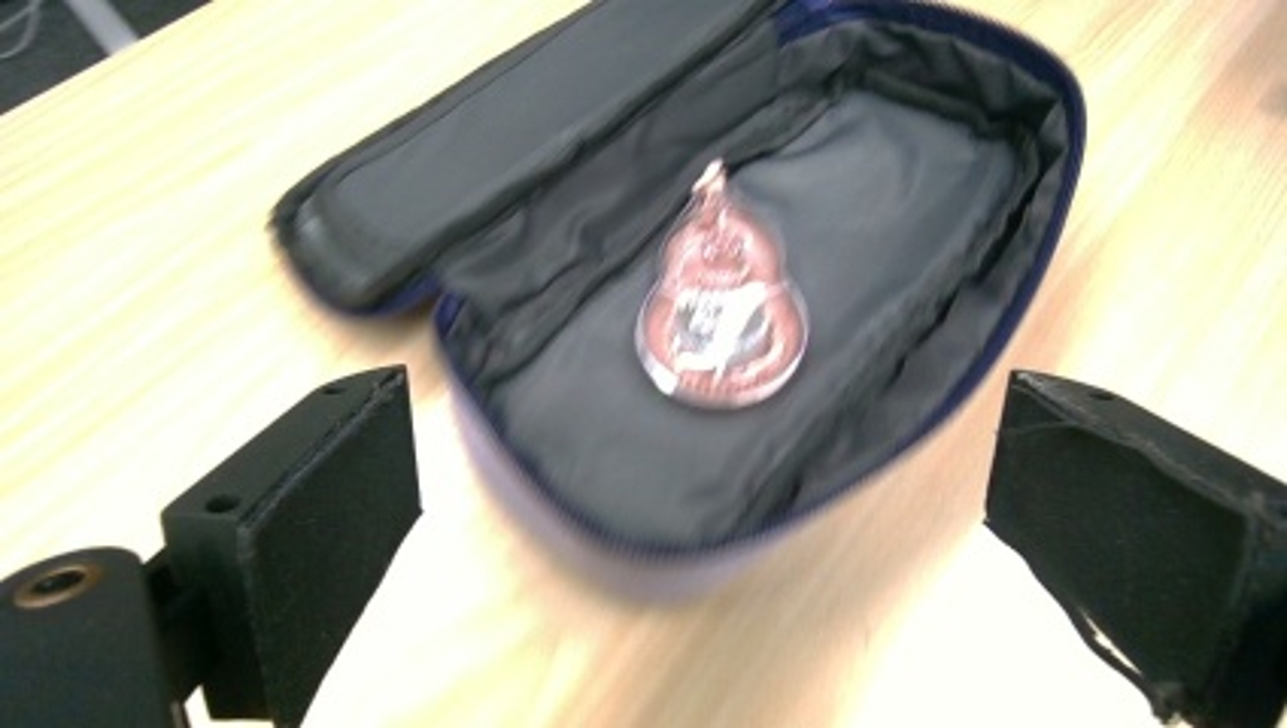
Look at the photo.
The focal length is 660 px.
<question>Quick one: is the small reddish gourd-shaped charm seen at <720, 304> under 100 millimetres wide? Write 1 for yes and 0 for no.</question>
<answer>1</answer>
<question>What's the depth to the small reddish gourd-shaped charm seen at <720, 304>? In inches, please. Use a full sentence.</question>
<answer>Seen from the camera, the small reddish gourd-shaped charm seen at <720, 304> lies at a depth of 8.6 inches.</answer>
